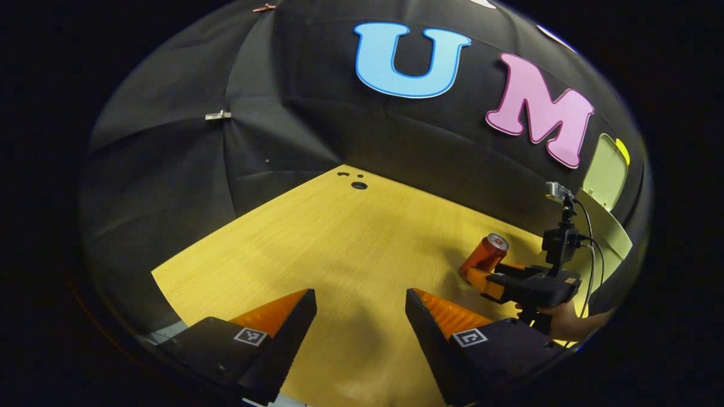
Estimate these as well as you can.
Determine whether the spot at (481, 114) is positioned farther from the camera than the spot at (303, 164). nope
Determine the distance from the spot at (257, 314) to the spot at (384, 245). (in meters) 0.323 m
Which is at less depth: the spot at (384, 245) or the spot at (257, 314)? the spot at (257, 314)
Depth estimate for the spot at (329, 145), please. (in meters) 0.676 m
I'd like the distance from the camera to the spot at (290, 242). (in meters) 0.350 m
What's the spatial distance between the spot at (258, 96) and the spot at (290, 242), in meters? 0.623 m
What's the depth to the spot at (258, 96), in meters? 0.534 m
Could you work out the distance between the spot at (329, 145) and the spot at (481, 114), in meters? 0.529 m
